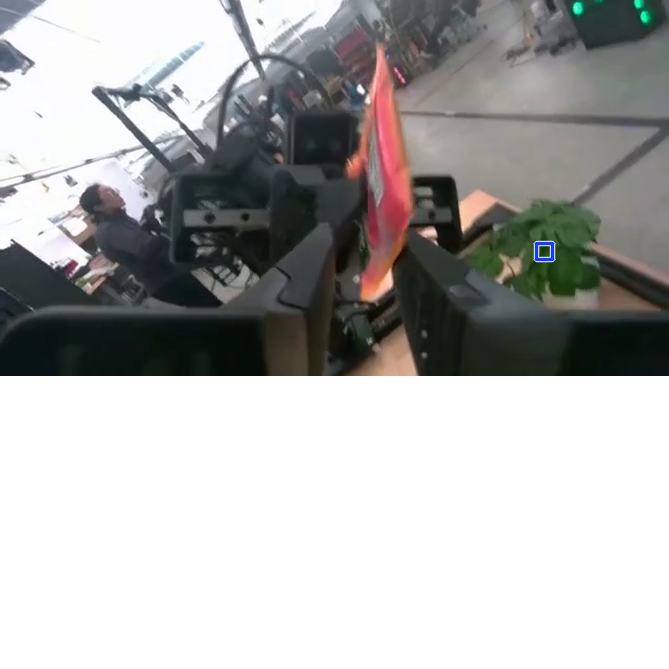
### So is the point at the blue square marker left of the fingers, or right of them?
right

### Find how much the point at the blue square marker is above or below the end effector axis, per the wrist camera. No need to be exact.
down: 5 inches

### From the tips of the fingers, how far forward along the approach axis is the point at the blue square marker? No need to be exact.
8 inches

